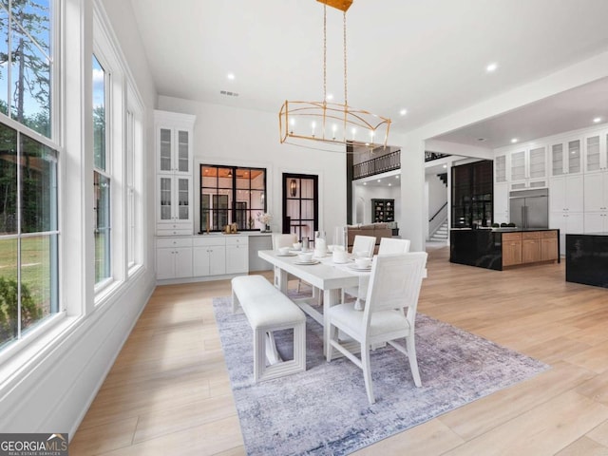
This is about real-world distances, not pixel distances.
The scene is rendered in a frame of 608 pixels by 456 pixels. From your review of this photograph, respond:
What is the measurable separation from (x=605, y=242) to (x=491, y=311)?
9.11 feet

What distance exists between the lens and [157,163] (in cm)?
484

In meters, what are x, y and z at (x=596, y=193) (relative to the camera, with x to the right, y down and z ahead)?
(7.30, -0.87, 7.00)

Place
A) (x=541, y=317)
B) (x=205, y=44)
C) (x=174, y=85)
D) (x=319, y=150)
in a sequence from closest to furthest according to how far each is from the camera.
(x=541, y=317) → (x=205, y=44) → (x=174, y=85) → (x=319, y=150)

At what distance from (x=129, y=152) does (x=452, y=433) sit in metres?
4.07

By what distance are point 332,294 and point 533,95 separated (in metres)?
5.12

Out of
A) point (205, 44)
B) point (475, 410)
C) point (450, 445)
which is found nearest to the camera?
point (450, 445)

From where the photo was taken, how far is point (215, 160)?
5.74 meters

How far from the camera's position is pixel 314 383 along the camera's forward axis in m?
1.94

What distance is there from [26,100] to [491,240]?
24.1 ft

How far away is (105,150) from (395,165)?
11.1 m

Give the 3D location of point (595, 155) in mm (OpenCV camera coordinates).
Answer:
(7313, -1825, 7035)

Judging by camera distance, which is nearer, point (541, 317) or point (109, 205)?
point (109, 205)

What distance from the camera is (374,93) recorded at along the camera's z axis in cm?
523

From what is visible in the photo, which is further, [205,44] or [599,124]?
[599,124]

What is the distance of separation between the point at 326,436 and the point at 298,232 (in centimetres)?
520

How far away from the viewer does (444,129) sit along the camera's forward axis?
641 centimetres

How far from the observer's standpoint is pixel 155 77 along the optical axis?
15.3 ft

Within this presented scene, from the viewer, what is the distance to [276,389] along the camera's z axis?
6.17 feet

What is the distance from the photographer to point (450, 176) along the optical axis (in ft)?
35.6

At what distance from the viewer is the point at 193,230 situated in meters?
5.26

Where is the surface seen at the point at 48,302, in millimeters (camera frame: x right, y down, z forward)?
(-1383, 404, 1519)

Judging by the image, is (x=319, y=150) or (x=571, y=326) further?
(x=319, y=150)
